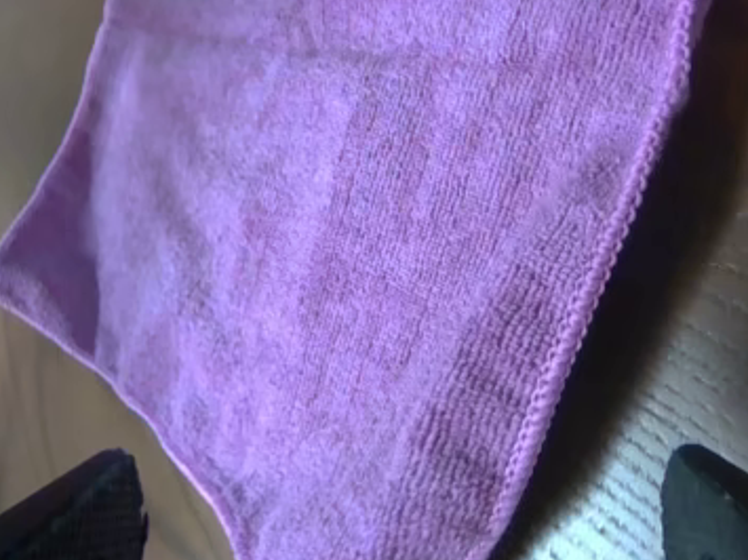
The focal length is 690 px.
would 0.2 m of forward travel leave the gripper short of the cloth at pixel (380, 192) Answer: nope
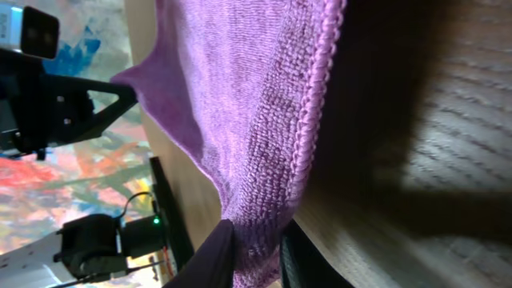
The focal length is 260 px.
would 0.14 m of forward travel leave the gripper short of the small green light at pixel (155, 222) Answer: yep
